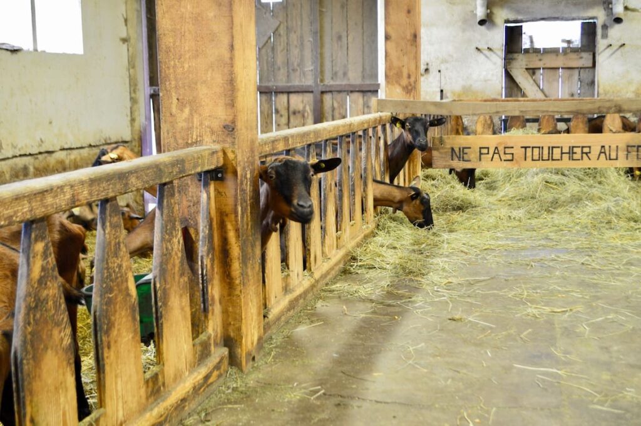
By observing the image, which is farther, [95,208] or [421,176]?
[421,176]

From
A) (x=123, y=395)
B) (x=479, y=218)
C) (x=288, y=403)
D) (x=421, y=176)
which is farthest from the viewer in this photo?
(x=421, y=176)

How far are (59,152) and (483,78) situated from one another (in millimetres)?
8464

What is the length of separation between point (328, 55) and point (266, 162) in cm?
854

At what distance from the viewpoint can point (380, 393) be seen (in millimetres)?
3254

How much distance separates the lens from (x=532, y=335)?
13.1 ft

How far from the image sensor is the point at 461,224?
7203 millimetres

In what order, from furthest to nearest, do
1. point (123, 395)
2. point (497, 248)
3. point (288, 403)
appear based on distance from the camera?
point (497, 248), point (288, 403), point (123, 395)

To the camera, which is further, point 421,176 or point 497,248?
point 421,176

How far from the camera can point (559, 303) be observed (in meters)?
4.56

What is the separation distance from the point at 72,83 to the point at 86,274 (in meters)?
2.93

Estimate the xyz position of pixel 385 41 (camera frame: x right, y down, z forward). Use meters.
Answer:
(0.71, -1.85, 7.68)

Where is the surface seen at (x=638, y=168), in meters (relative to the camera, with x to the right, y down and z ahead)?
(4.26, -0.59, 9.51)

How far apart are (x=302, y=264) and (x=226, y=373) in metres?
1.30

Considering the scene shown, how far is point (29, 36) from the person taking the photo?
283 inches

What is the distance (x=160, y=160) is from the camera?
2.79 metres

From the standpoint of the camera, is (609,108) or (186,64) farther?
(609,108)

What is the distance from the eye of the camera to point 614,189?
834 centimetres

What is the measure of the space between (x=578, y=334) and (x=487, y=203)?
434 cm

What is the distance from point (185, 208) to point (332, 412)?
3.76 feet

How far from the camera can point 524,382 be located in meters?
3.35

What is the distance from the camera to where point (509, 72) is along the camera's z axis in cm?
1399

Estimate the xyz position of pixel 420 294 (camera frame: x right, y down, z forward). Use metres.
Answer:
(0.68, 0.56, 4.82)
